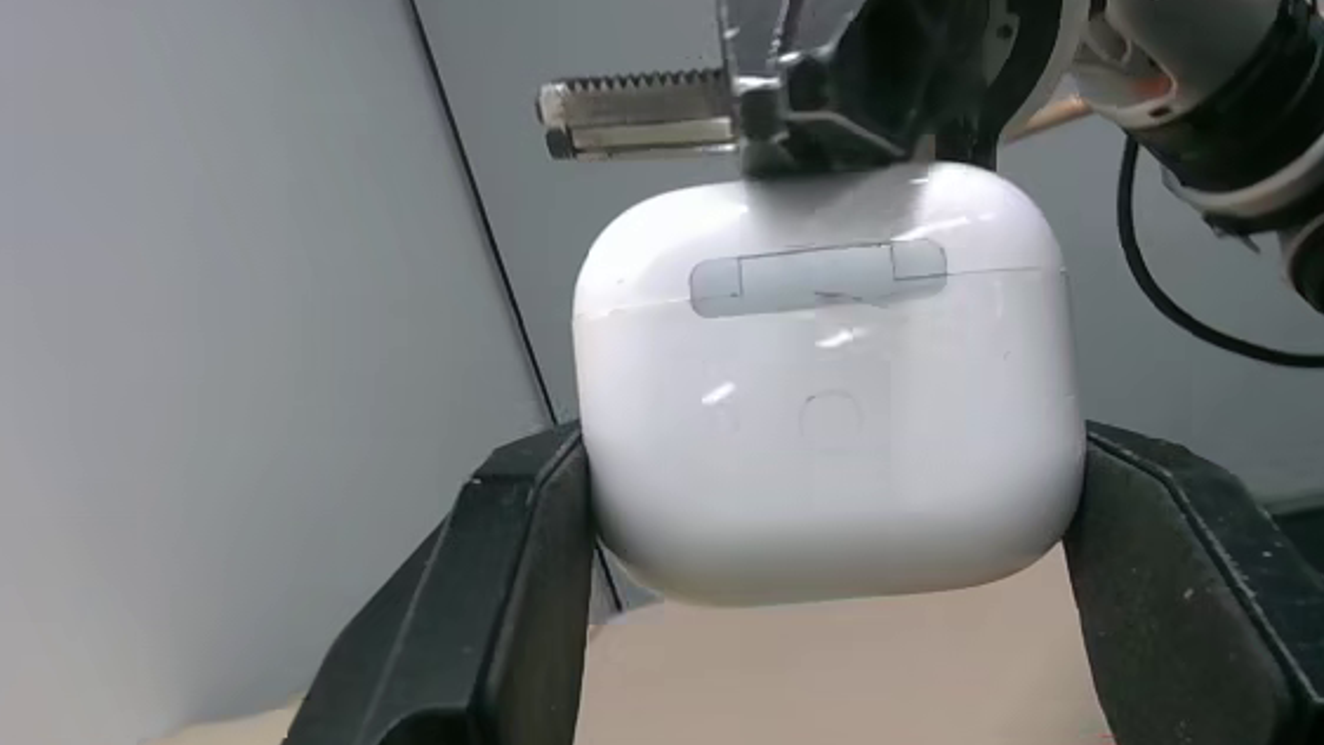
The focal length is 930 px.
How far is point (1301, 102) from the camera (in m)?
0.263
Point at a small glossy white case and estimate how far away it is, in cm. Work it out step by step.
Location: (825, 364)
Endpoints: (583, 411), (1073, 362)
Apparent size = sqrt((1073 - 583)**2 + (411 - 362)**2) = 492 px
True size ~ 4.9 cm
Depth = focal length * true size / apparent size = 930 * 4.9 / 492 = 9.3 cm
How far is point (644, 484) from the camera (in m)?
0.091
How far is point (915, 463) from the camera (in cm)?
8.8
